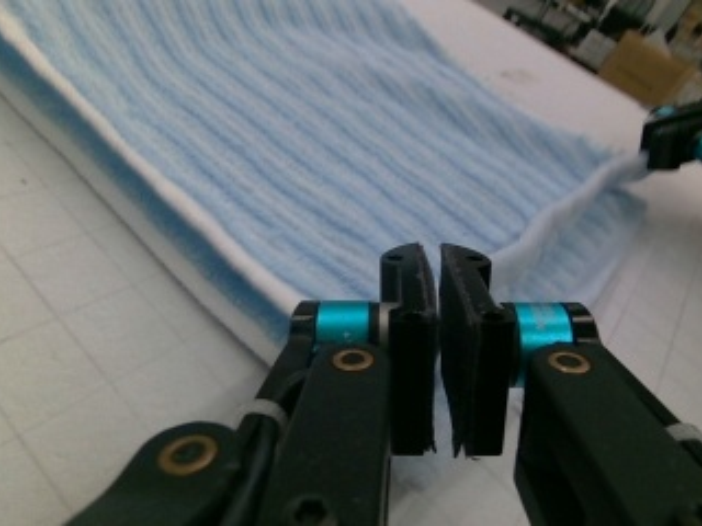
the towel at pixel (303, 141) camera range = 8.4in
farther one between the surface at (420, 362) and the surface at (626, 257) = the surface at (626, 257)
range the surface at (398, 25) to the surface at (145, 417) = 11.3in
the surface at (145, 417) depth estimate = 4.6in
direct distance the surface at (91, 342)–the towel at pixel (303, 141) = 4.9in
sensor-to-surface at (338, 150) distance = 8.5in
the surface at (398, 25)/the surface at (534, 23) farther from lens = the surface at (534, 23)
